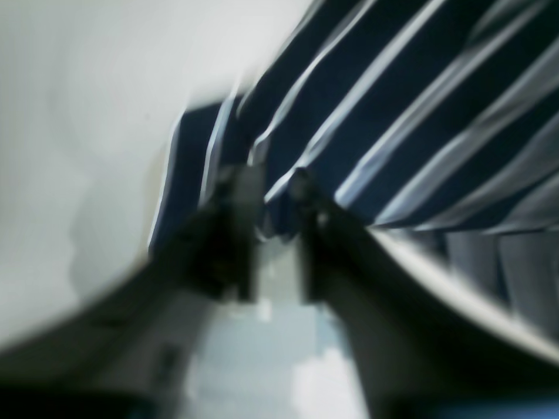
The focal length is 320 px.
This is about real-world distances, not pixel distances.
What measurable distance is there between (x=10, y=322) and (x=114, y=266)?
90 mm

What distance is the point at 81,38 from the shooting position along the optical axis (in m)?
0.216

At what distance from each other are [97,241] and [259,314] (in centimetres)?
12.0

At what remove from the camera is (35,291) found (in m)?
0.220

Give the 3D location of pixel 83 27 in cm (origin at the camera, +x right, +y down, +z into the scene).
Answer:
(-13.4, -12.4, 21.5)

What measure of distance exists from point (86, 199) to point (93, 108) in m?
0.062

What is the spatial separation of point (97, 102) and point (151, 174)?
0.208ft

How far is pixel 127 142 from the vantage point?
213mm

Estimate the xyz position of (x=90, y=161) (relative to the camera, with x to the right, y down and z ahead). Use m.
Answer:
(-0.129, -0.033, 0.216)

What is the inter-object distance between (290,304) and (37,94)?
0.745ft

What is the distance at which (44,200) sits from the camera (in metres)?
0.220

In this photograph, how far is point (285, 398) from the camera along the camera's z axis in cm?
20.2

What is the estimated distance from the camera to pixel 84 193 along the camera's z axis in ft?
0.713

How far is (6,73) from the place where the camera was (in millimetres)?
224

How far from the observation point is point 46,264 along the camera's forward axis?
0.220m

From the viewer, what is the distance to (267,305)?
0.203m

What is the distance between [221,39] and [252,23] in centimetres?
2.1

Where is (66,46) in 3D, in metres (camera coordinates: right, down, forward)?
(-0.147, -0.113, 0.217)
